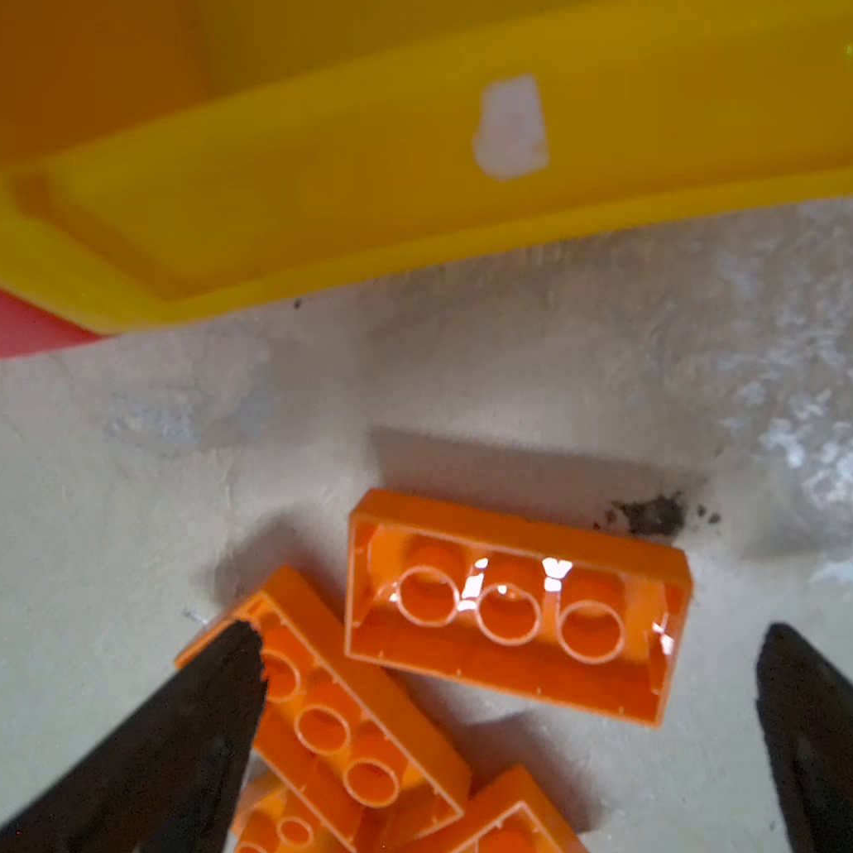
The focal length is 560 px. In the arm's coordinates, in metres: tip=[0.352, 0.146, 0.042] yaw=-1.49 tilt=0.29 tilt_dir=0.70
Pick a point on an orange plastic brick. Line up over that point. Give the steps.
Orange plastic brick: pixel (538, 610)
Where the gripper would land: (514, 616)
Gap right in the picture ≈ 0.004 m
Gap up in the picture ≈ 0.002 m
Picture right, in the arm's axes = (cos(yaw), sin(yaw)) = (cos(-1.49), sin(-1.49)) = (0.081, -0.997)
Picture up, in the arm's axes = (-sin(yaw), cos(yaw)) = (0.997, 0.081)
Move = gap right · picture right + gap up · picture up = 0.004 · (0.081, -0.997) + 0.002 · (0.997, 0.081) = (0.002, -0.004) m
Target = tip + move = (0.352, 0.146) + (0.002, -0.004) = (0.354, 0.142) m
Length of the move = √(0.002² + (-0.004)²) = 0.004 m
Lined up before the move (within 0.02 m)? 0.004 < 0.02, so yes
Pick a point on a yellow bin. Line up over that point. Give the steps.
Yellow bin: pixel (328, 17)
Where the gripper would land: (514, 616)
Gap right in the picture ≈ -0.031 m
Gap up in the picture ≈ 0.100 m
Picture right, in the arm's axes = (cos(yaw), sin(yaw)) = (cos(-1.49), sin(-1.49)) = (0.081, -0.997)
Picture up, in the arm's axes = (-sin(yaw), cos(yaw)) = (0.997, 0.081)
Move = gap right · picture right + gap up · picture up = -0.031 · (0.081, -0.997) + 0.100 · (0.997, 0.081) = (0.097, 0.039) m
Target = tip + move = (0.352, 0.146) + (0.097, 0.039) = (0.449, 0.185) m
Length of the move = √(0.097² + 0.039²) = 0.105 m
Lined up before the move (within 0.02 m)? 0.105 ≥ 0.02, so no
